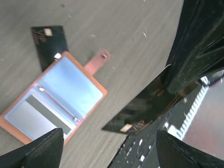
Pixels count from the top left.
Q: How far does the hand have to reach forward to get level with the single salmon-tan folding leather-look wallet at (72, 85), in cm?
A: 15.9 cm
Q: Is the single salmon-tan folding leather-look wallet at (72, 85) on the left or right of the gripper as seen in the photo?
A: Left
